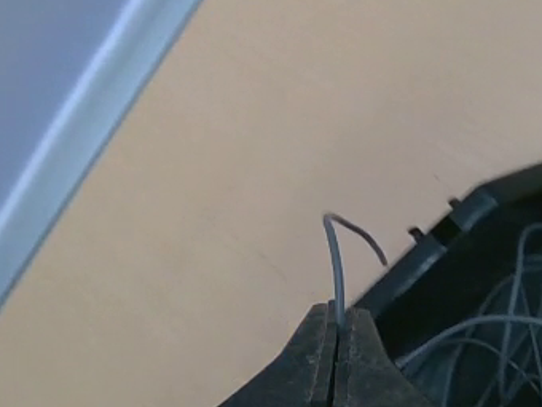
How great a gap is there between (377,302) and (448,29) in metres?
0.155

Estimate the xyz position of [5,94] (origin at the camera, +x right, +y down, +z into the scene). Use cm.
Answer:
(-13.8, -5.6, 35.9)

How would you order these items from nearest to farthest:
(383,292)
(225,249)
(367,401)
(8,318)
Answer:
(367,401) < (383,292) < (225,249) < (8,318)

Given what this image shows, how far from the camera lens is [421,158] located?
0.268 m

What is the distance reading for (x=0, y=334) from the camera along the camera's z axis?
36.5 cm

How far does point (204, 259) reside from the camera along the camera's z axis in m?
0.310

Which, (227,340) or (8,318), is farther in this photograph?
(8,318)

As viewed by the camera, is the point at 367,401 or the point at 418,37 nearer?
the point at 367,401

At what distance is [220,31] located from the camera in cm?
33.9

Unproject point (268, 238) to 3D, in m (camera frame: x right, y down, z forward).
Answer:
(0.000, 0.017, 0.296)

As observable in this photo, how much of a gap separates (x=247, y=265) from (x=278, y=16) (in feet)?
0.414

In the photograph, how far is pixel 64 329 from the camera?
343 millimetres

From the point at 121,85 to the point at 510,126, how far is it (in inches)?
8.66

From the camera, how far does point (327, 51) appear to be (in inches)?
11.98

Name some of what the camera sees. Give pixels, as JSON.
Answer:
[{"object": "thin black wire", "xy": [338, 276]}]

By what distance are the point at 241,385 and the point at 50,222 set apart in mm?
157

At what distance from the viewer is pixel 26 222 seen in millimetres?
382

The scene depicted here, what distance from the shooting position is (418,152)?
0.883ft
